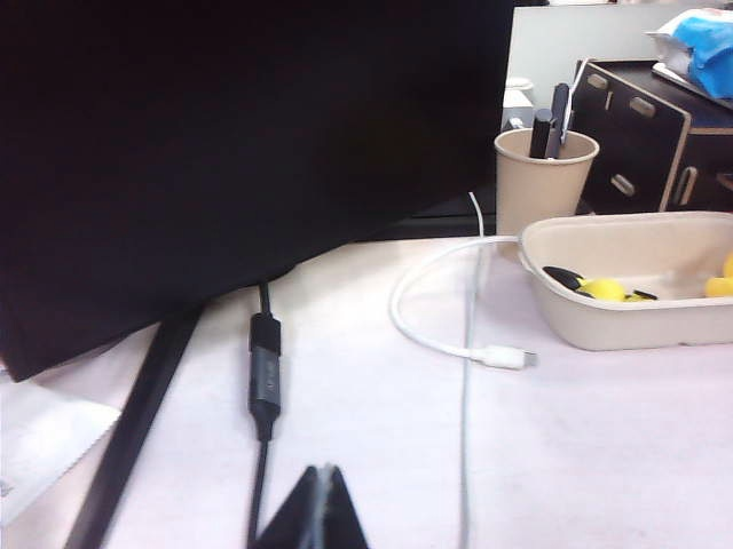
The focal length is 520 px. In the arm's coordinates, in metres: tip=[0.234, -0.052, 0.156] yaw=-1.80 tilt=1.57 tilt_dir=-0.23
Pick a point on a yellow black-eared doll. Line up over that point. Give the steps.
Yellow black-eared doll: at (598, 286)
Spot straight below the gripper: below the picture
Error right in the picture: about 0.151 m
Error up in the picture: about 0.232 m
Picture right, in the arm's axes = (cos(yaw), sin(yaw)) = (cos(-1.80), sin(-1.80)) = (-0.227, -0.974)
Picture up, in the arm's axes = (-sin(yaw), cos(yaw)) = (0.974, -0.227)
Move = error right * picture right + error up * picture up = 0.151 * (-0.227, -0.974) + 0.232 * (0.974, -0.227) = (0.192, -0.200) m
Goal = tip + move = (0.234, -0.052) + (0.192, -0.200) = (0.426, -0.252) m
Distance to move = sqrt(0.192^2 + (-0.200)^2) = 0.277 m
Lined up before the move (within 0.02 m)? 0.277 >= 0.02, so no
